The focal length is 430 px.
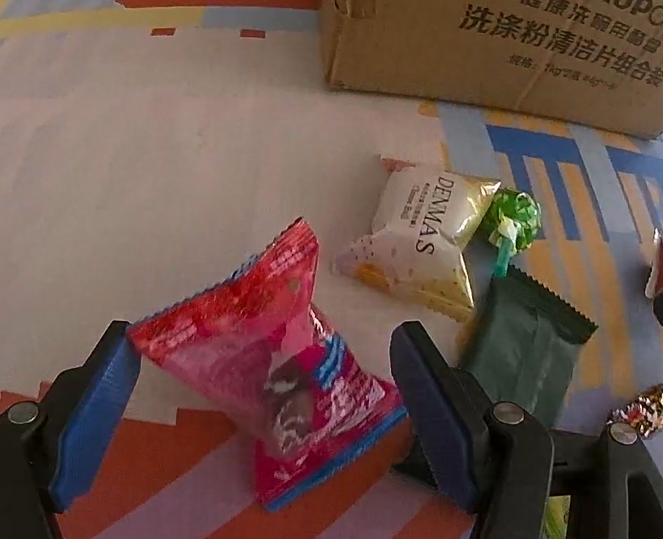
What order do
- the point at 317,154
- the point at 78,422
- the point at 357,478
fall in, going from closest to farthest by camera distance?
the point at 78,422
the point at 357,478
the point at 317,154

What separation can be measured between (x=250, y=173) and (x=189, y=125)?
1.47 inches

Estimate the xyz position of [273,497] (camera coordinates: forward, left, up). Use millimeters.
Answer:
(119, 15, -71)

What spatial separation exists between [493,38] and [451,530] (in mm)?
189

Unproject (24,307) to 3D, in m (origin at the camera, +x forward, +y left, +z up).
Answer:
(0.129, 0.111, -0.018)

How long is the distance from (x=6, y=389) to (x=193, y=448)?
0.234 ft

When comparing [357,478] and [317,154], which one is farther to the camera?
[317,154]

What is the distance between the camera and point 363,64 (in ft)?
0.56

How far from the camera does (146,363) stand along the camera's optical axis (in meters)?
0.13

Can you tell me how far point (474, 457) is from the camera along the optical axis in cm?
7.3

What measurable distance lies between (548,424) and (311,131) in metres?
0.15

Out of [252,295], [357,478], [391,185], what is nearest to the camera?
[252,295]

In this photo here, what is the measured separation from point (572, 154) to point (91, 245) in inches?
9.21

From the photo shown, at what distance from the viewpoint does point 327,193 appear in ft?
0.55

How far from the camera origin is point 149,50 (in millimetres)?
186

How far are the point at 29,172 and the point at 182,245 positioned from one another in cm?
8.2

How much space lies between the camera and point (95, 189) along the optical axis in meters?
0.15

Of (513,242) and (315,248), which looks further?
(513,242)

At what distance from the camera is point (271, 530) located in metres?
0.12

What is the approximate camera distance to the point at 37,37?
7.18 inches

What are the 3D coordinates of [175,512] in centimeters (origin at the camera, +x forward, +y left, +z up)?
(11.5, 4.5, -7.9)

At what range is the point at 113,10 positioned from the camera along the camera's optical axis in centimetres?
19.8

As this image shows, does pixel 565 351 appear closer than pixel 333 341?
No
